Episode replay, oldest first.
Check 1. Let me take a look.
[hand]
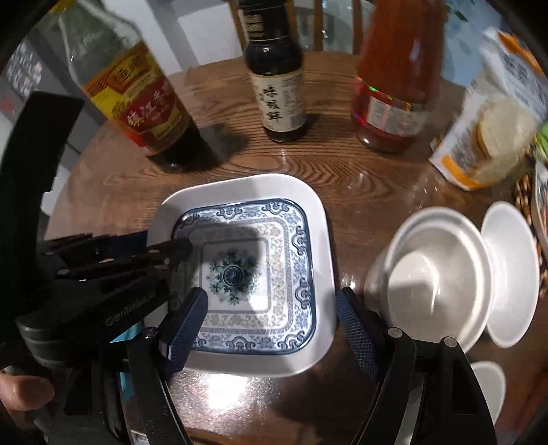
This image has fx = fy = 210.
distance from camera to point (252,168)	0.176 m.
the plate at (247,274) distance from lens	0.147 m.
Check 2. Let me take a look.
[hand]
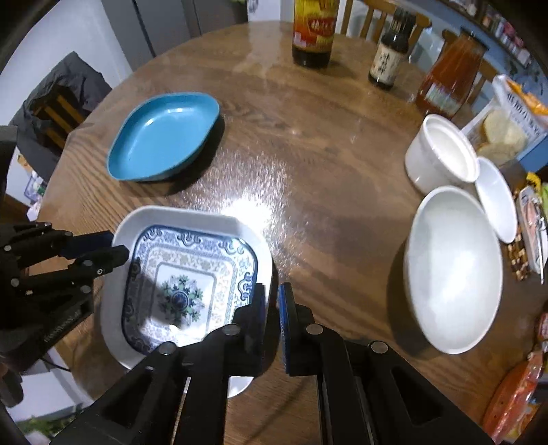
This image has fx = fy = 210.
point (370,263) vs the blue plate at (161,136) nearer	Point (370,263).
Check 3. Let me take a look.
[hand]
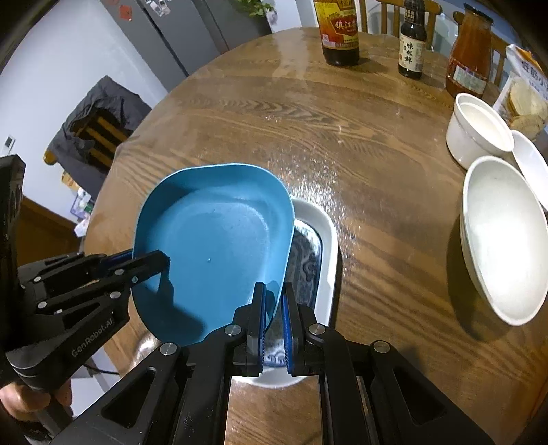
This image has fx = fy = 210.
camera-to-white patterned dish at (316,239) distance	0.164 m.
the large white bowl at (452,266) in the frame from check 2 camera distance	0.159 m.
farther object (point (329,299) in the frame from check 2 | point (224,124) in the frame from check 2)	Point (224,124) in the frame from check 2.
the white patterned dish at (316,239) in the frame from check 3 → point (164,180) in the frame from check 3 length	0.129 m.
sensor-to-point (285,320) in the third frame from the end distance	0.133 m.
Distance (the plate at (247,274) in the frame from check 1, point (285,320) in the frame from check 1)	0.042 m.
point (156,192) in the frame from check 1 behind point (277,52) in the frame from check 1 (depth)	0.087 m.
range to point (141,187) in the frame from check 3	0.268 m.
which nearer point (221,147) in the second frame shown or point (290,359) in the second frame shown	Point (290,359) in the second frame shown.
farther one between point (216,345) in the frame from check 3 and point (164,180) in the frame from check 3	Point (164,180) in the frame from check 3.
